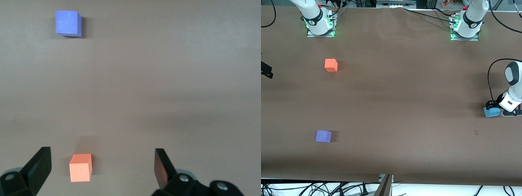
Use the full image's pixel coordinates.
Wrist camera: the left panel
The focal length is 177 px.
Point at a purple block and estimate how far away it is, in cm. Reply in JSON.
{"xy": [67, 22], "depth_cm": 48.0}
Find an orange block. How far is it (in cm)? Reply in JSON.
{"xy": [81, 167], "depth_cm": 55.0}
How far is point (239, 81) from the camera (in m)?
0.572
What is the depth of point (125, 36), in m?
0.546
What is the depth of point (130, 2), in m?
0.530
